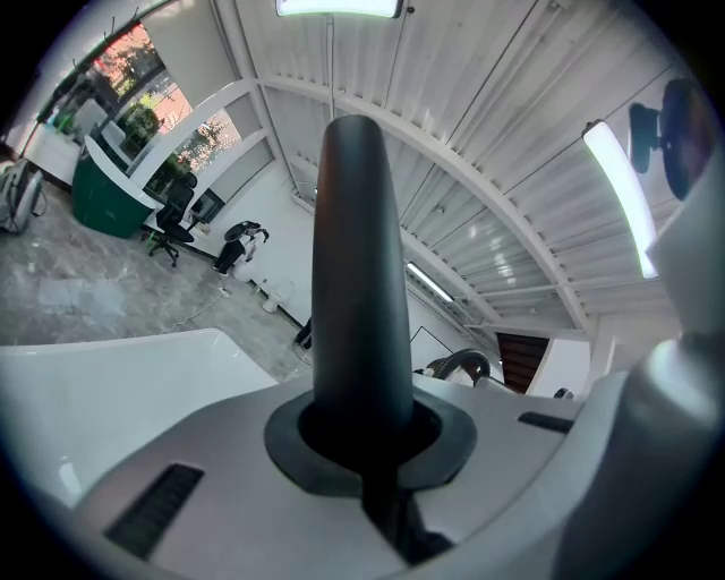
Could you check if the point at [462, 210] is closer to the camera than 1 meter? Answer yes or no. no
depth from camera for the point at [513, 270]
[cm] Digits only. 186.4
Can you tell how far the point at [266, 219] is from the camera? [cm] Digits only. 391.5
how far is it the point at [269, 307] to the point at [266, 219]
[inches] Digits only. 90.2
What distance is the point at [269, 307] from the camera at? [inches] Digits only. 134.5
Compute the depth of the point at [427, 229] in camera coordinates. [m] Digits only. 2.542
